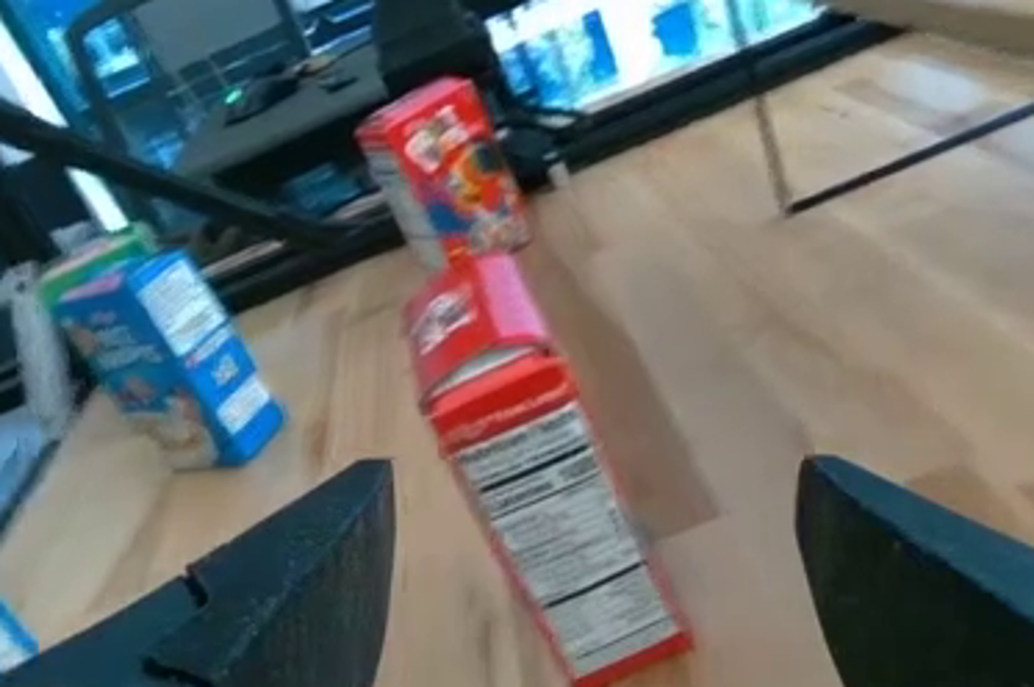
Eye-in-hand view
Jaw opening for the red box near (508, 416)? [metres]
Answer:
0.038
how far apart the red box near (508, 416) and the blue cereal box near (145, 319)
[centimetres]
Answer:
30.6
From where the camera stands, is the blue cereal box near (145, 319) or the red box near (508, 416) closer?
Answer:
red box
